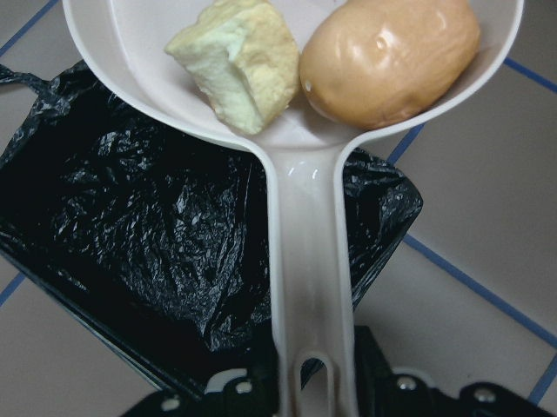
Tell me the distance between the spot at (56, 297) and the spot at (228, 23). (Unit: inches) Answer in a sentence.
Measured in 3D, the distance from the spot at (56, 297) to the spot at (228, 23) is 10.1 in.
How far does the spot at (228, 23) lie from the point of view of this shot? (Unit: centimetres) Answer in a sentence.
Relative to the camera, the spot at (228, 23) sits at a depth of 18.6 cm.
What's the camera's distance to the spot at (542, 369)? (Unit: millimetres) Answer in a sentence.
The spot at (542, 369) lies at roughly 372 mm from the camera.
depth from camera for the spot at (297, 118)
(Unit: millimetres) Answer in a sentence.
The depth of the spot at (297, 118) is 212 mm.
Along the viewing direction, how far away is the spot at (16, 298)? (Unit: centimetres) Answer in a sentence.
The distance between the lens and the spot at (16, 298) is 42.6 cm.
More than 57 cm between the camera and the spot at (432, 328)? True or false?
False.
